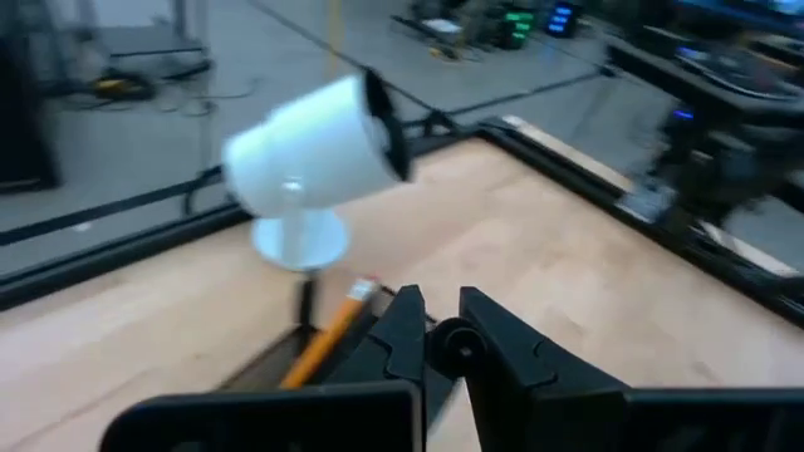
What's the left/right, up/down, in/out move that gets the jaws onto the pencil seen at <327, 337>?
left 5.7 centimeters, down 8.8 centimeters, forward 11.1 centimeters
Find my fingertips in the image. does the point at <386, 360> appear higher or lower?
lower
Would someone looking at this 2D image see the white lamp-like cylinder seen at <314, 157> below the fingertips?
no
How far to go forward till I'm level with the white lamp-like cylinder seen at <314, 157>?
24.0 centimeters
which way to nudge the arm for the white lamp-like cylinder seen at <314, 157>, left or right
left
